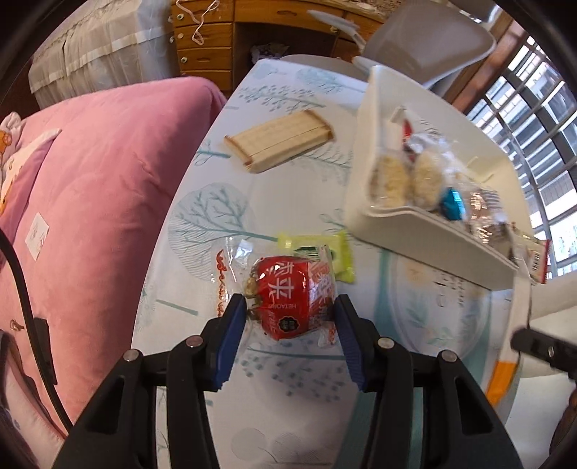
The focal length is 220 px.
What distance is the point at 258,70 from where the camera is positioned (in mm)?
305

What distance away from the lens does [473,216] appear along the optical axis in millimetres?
195

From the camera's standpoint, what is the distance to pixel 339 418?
162mm

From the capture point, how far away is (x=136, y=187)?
357 mm

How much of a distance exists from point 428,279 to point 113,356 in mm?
528

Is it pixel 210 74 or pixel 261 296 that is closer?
pixel 261 296

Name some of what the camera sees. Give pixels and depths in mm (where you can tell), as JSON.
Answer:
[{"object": "pink quilt", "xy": [90, 202]}, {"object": "wooden box", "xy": [280, 139], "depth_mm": 232}, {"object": "grey chair", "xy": [433, 40]}, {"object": "clear wrapper", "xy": [289, 301]}, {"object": "tray", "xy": [364, 152]}, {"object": "yellow-green packet", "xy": [325, 254]}]

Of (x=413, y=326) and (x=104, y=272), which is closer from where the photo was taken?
(x=413, y=326)

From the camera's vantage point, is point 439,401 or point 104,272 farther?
point 104,272

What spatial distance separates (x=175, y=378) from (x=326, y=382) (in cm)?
16.1

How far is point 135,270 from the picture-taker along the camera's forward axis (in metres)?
0.366

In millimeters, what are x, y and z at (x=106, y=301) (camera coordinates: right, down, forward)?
(-328, 103, 293)

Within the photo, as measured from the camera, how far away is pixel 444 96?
0.623 metres

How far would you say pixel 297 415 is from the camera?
16.0cm

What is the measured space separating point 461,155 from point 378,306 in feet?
1.085

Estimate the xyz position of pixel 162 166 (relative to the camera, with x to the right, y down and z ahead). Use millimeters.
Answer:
(-269, -170, 405)

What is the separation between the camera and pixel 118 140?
1.185 ft

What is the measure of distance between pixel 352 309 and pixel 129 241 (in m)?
0.415
